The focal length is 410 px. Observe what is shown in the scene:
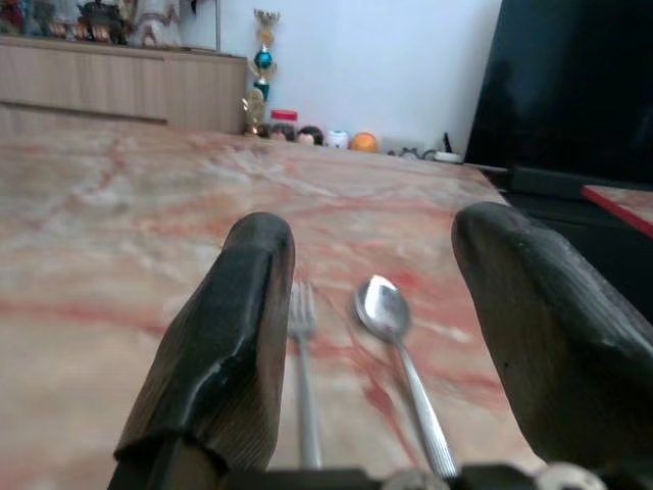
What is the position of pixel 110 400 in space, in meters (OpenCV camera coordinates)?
(-0.118, 0.089, 0.222)

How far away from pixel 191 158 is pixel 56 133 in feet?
1.030

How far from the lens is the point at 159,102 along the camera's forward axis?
3.625ft

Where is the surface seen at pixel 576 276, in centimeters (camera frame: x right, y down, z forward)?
(3.8, 0.6, 6.4)

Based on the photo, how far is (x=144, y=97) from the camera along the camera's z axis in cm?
110.9

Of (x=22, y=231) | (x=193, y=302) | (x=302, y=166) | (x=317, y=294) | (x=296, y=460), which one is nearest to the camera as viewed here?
(x=193, y=302)

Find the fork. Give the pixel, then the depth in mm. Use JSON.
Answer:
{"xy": [303, 338], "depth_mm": 288}

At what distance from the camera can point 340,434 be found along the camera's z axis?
218mm

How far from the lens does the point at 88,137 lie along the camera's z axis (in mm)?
810

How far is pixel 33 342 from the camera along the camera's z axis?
257mm

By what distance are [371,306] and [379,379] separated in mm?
62

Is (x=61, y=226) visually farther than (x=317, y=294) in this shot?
Yes

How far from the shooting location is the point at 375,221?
0.535m

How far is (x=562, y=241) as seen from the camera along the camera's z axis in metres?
0.073

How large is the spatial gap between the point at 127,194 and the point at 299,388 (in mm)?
394

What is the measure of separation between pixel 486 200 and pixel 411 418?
0.529m

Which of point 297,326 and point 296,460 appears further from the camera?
point 297,326

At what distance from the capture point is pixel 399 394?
24.9cm
